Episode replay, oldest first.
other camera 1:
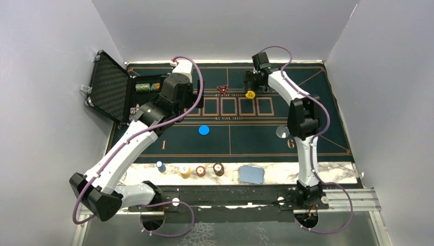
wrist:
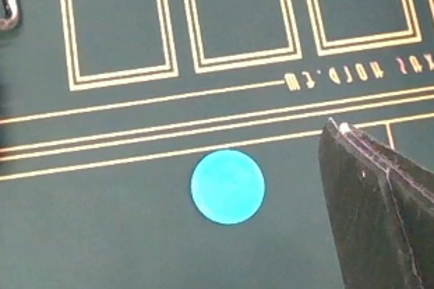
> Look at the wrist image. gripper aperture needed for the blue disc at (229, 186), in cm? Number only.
5.3
